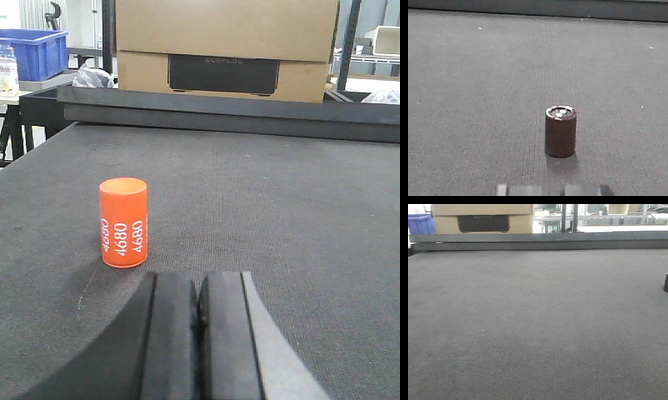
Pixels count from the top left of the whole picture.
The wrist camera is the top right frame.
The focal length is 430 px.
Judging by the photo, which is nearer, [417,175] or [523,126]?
[417,175]

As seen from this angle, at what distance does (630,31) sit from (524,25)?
7.88 inches

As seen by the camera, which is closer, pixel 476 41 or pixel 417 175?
pixel 417 175

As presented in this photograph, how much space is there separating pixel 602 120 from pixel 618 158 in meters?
0.079

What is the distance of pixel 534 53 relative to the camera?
26.80 inches

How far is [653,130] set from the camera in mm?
464

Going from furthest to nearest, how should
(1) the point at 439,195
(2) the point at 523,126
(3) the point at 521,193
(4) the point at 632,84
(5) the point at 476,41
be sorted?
1. (5) the point at 476,41
2. (4) the point at 632,84
3. (2) the point at 523,126
4. (1) the point at 439,195
5. (3) the point at 521,193

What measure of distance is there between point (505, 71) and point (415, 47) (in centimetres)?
16.9

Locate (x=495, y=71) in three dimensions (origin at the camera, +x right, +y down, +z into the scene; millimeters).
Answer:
(-60, -38, 606)

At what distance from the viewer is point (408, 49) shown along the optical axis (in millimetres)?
669

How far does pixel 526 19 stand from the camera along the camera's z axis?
852 mm

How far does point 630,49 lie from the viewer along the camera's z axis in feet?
2.361

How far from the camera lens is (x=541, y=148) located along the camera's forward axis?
0.421 metres

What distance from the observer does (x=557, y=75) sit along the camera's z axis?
1.974ft

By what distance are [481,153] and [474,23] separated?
0.457 meters

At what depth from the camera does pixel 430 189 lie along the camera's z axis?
1.177 ft

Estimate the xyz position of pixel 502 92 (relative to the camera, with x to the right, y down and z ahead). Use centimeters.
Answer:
(-4.5, -0.6, 54.0)

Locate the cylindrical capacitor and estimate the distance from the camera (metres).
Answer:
[561,132], 0.398 metres
